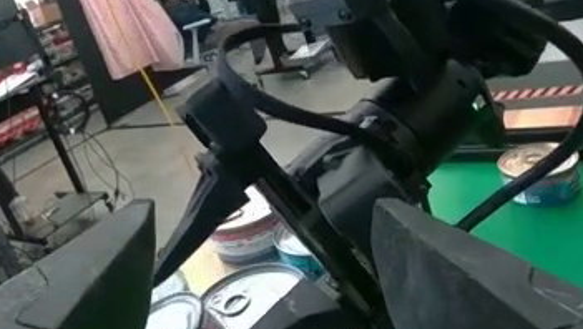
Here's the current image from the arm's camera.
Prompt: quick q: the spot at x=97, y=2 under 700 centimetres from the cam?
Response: Yes

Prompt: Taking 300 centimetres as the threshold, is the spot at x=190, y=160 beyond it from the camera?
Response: Yes

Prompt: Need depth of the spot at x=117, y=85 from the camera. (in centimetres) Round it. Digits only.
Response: 515

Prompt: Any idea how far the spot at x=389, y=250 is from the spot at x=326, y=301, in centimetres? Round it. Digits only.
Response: 20

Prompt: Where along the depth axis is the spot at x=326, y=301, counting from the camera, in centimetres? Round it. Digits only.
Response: 29

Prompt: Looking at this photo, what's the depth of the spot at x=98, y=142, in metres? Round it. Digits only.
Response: 4.61

